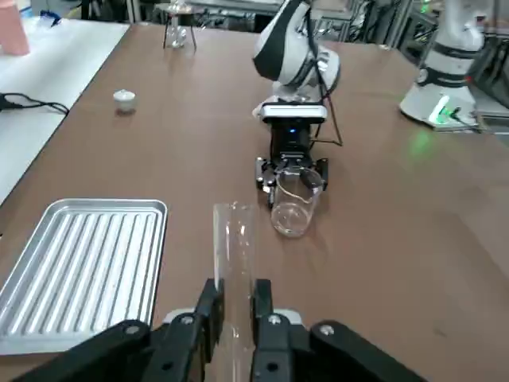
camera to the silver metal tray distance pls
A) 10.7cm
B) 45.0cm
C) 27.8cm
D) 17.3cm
B)
